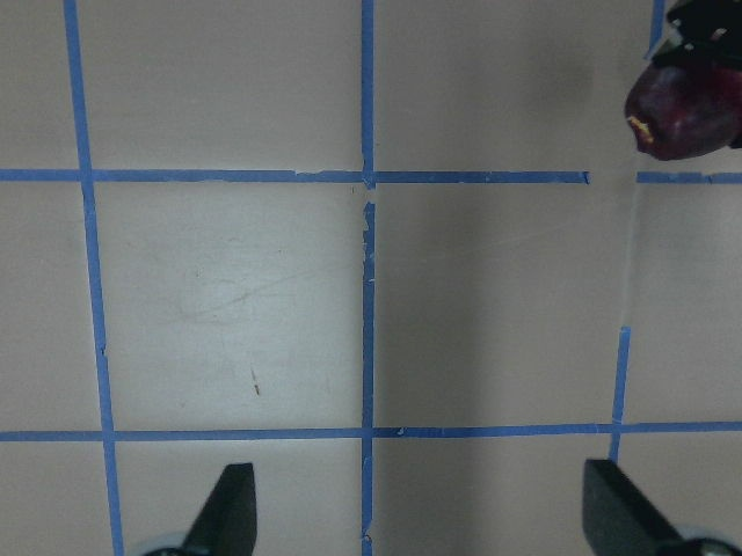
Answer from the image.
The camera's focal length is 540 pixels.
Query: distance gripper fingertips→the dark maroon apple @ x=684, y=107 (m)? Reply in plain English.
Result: From the fingertips, the distance to the dark maroon apple @ x=684, y=107 comes to 0.333 m.
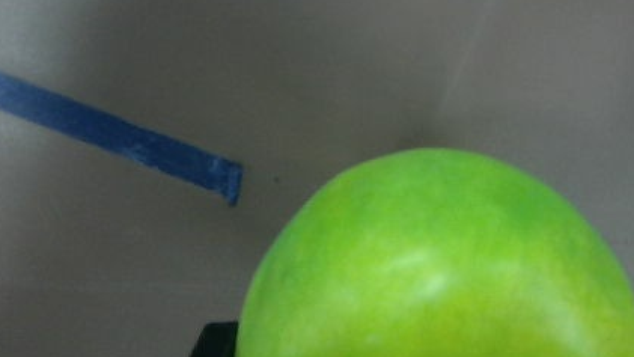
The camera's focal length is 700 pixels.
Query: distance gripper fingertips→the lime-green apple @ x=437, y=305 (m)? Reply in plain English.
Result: From the fingertips, the distance to the lime-green apple @ x=437, y=305 comes to 0.039 m.
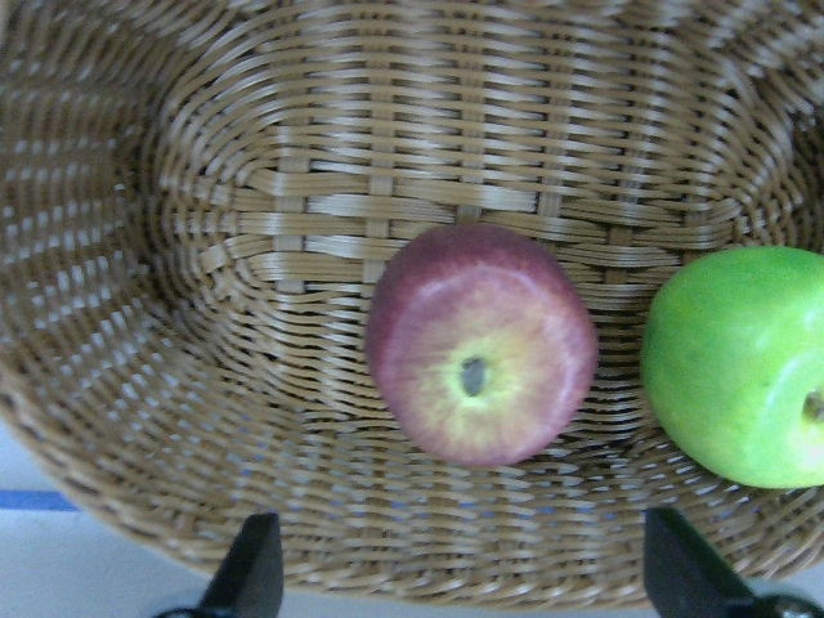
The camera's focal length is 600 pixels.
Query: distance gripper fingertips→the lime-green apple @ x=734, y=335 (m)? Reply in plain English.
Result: From the fingertips, the distance to the lime-green apple @ x=734, y=335 comes to 0.103 m.
